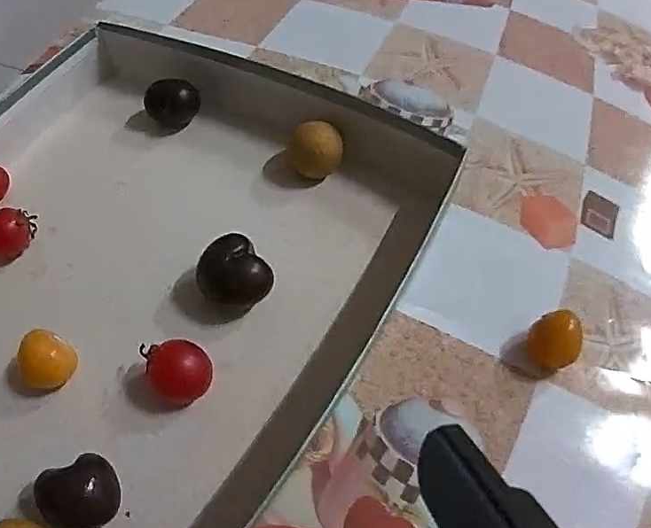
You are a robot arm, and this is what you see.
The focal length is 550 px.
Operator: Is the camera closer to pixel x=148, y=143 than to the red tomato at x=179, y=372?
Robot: no
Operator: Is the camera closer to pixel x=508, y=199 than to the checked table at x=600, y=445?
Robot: no
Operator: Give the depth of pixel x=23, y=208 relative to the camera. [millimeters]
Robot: 231 mm
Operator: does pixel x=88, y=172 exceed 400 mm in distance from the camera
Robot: no
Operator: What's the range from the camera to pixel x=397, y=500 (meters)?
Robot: 0.177 m
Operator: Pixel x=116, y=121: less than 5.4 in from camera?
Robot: no
